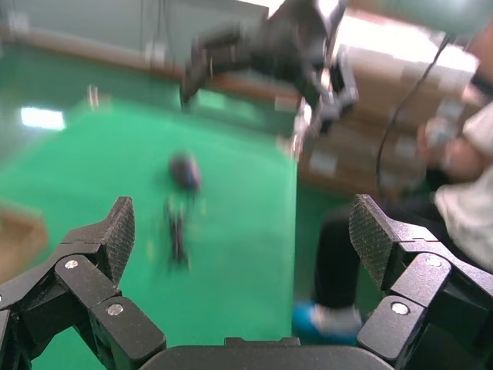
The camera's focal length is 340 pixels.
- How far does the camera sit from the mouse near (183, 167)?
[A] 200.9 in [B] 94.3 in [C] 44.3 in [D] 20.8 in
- D
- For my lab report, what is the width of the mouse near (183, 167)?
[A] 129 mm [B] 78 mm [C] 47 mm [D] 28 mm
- C
